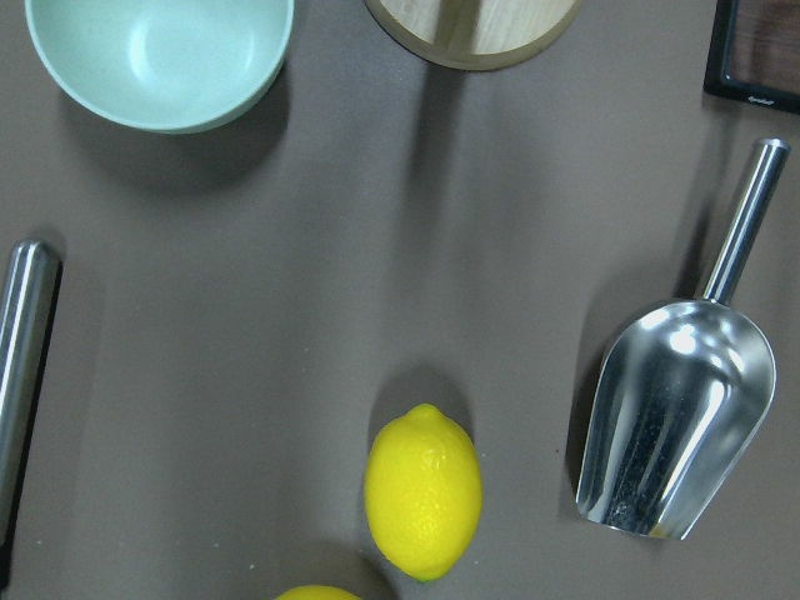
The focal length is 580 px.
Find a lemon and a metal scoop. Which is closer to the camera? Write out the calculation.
Lemon: pixel (423, 493), depth: about 28.9 cm
Metal scoop: pixel (688, 375), depth: about 33.2 cm
Compare the depths: 28.9 < 33.2
Answer: lemon
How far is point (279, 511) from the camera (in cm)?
34.7
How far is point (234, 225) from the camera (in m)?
0.351
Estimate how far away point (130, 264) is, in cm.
34.7
